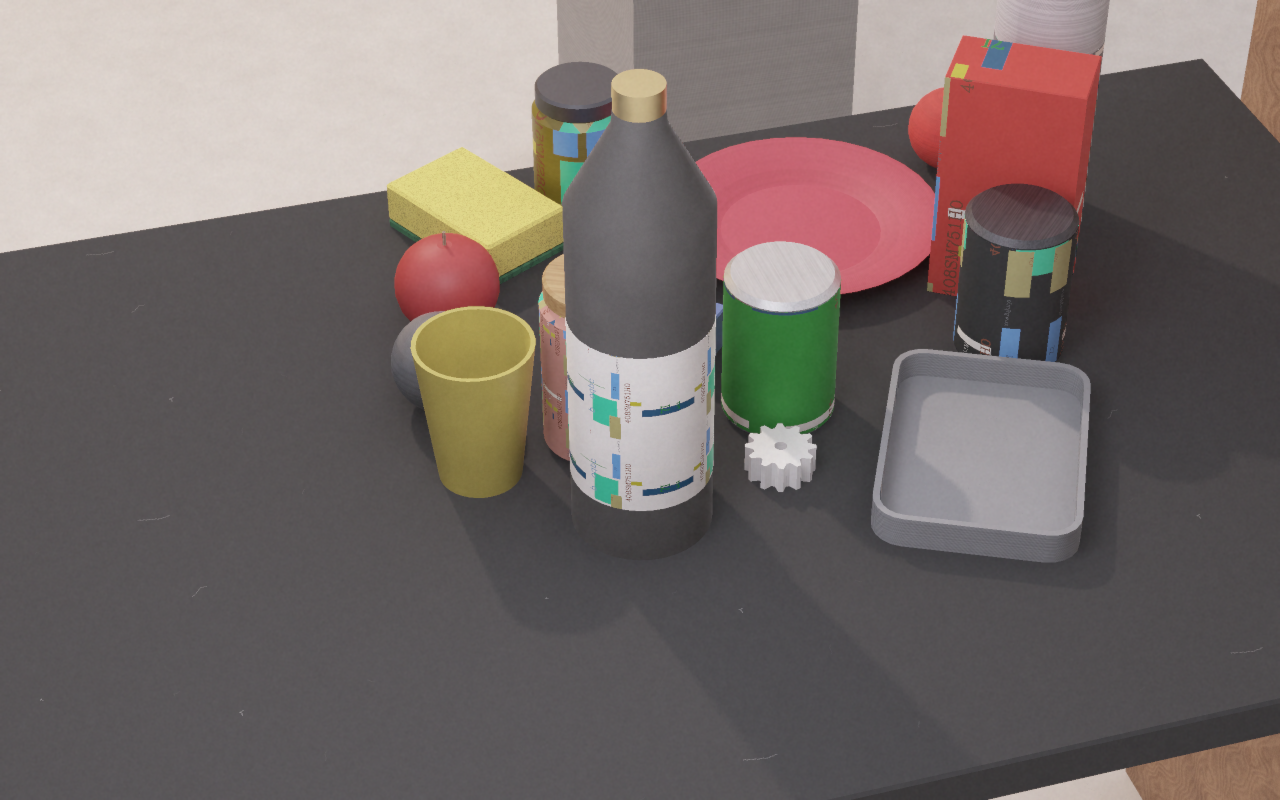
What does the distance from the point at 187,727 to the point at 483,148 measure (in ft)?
6.948

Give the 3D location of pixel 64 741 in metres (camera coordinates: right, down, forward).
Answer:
(-0.324, 0.192, 1.380)

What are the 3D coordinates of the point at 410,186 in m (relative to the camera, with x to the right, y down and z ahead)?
(-0.164, -0.153, 1.753)

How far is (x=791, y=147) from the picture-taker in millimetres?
1829

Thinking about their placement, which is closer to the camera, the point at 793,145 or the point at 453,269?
the point at 453,269

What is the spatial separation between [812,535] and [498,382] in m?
0.217

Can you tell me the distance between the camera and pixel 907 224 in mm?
1757

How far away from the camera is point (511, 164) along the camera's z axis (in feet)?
11.166

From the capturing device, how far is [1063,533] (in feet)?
4.854

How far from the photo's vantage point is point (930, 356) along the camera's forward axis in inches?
63.84

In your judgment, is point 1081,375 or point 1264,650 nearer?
point 1264,650

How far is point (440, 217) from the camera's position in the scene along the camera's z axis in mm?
1723

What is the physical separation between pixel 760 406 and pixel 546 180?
28.4cm

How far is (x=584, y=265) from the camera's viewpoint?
1.374 meters

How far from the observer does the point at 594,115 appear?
1711 mm

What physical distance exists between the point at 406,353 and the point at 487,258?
0.375 ft

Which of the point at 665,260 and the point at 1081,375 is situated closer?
the point at 665,260

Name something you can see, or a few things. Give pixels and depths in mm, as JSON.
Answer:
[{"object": "bottle", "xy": [640, 332], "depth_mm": 1387}, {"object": "gear", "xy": [780, 457], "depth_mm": 1542}]
